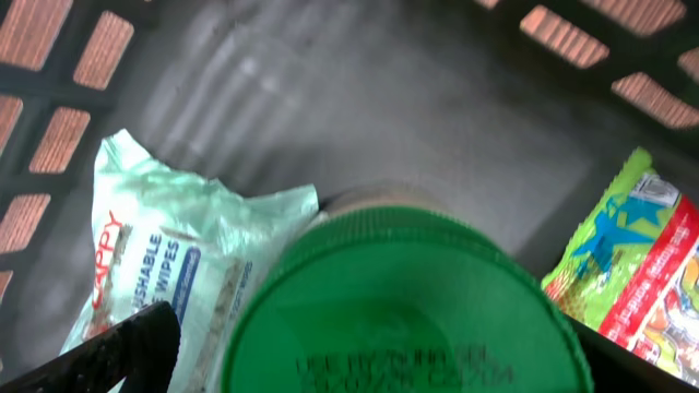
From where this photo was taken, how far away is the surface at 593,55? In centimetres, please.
11.5 cm
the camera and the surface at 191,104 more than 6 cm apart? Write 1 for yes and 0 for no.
1
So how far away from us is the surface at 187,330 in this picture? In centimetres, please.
11.9 cm
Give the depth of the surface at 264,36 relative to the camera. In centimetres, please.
13.4 cm
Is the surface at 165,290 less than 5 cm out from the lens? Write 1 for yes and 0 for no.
0
